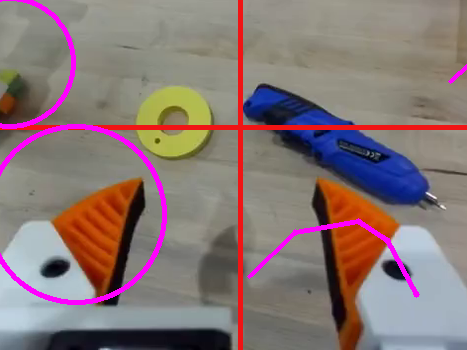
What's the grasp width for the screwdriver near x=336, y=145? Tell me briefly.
0.049 m
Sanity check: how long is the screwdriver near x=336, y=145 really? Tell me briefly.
around 0.238 m
